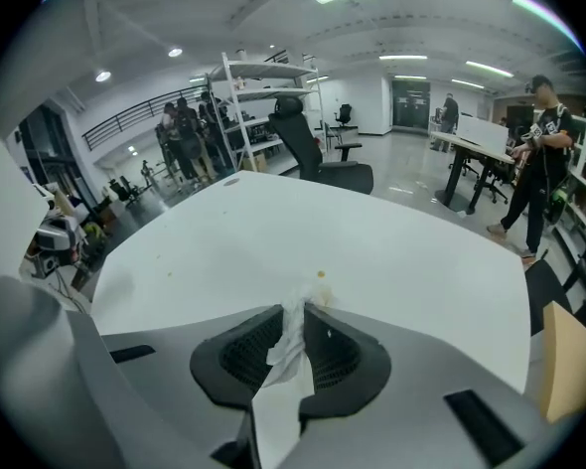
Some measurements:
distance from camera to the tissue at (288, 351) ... 0.093 m
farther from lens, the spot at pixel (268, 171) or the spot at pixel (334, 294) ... The spot at pixel (268, 171)
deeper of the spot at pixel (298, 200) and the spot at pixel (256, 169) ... The spot at pixel (256, 169)
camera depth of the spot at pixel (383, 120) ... 4.315 m
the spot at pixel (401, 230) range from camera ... 0.184 m
